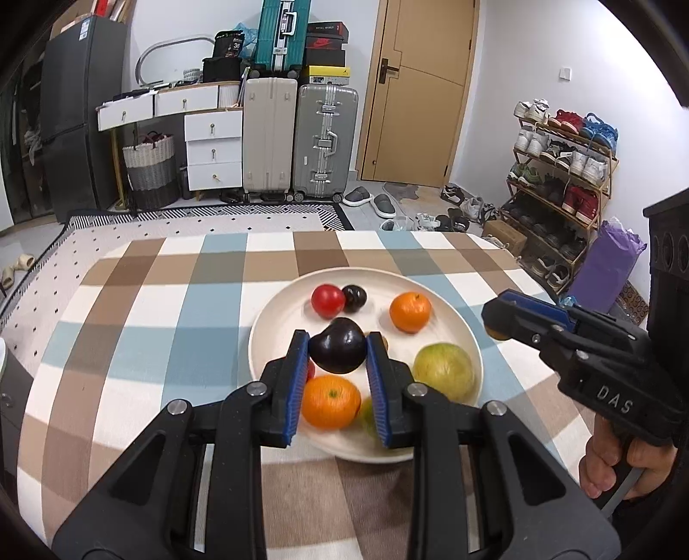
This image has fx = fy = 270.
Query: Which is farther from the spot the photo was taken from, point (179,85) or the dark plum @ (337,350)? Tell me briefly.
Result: The farther one is point (179,85).
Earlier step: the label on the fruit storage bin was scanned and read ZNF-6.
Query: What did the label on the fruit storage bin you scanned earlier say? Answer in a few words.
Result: ZNF-6
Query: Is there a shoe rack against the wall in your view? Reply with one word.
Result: Yes
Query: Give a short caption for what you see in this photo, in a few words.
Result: Gripper above fruit on a checked tablecloth
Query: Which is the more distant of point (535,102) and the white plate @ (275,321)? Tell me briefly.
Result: I'd go with point (535,102).
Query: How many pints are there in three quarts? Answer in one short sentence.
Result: There are six pints in three quarts.
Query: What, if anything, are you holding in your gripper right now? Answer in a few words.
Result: A dark, shiny, plum-like fruit
